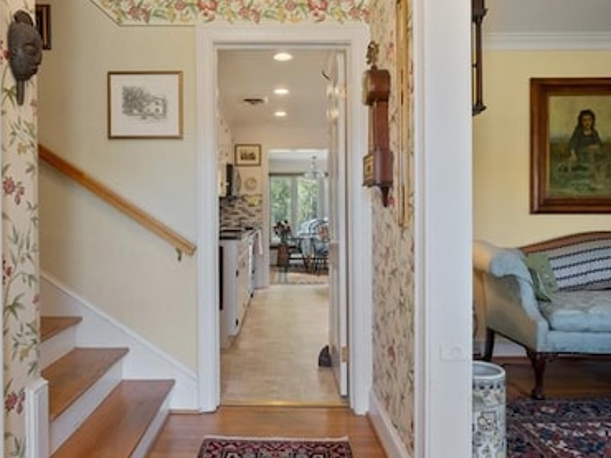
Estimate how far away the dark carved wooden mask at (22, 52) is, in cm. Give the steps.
Edges: (22, 10), (22, 105)
Actual span ≈ 30.1 cm
Apparent span = 105 − 10 = 95 px
Focal length ≈ 490 px
Depth = focal length × actual span / apparent span = 490 × 30.1 / 95 = 155.3 cm
